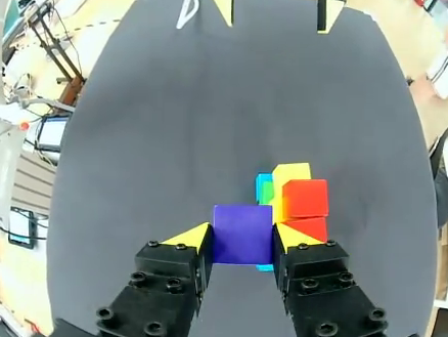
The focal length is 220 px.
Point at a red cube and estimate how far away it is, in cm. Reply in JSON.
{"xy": [303, 196], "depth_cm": 15.9}
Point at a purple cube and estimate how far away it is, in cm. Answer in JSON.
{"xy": [241, 226], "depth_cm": 9.5}
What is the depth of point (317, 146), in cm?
30.7
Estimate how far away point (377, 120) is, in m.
0.336
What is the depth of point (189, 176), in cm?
27.6
